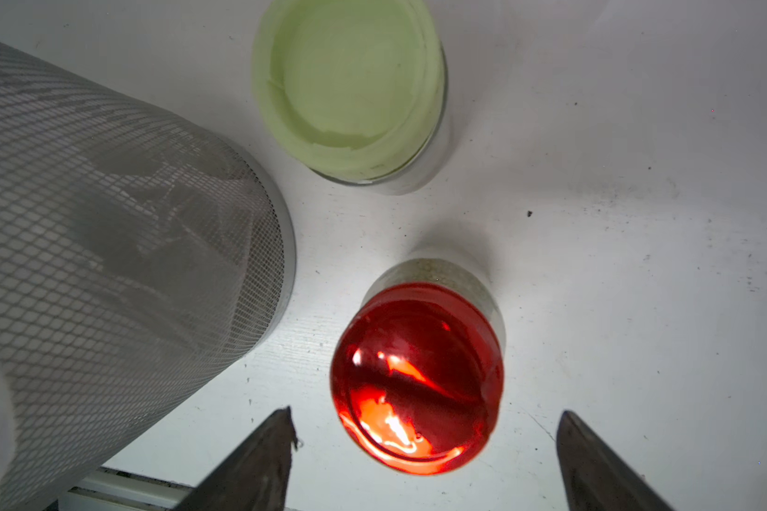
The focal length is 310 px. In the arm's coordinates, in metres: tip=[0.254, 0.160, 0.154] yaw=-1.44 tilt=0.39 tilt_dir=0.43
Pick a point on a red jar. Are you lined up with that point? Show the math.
Red jar: at (417, 379)
Going straight down, the gripper lands at: (427, 411)
Offset right in the picture ~ -0.004 m
Offset up in the picture ~ 0.011 m
Picture right, in the arm's axes = (cos(yaw), sin(yaw)) = (cos(-1.44), sin(-1.44)) = (0.130, -0.991)
Picture up, in the arm's axes = (-sin(yaw), cos(yaw)) = (0.991, 0.130)
Move = offset right * picture right + offset up * picture up = -0.004 * (0.130, -0.991) + 0.011 * (0.991, 0.130) = (0.010, 0.005) m
Goal = tip + move = (0.254, 0.160) + (0.010, 0.005) = (0.264, 0.165) m
Length of the move = sqrt(0.010**2 + 0.005**2) = 0.011 m
Lined up (within 0.02 m)? 0.011 < 0.02, so yes
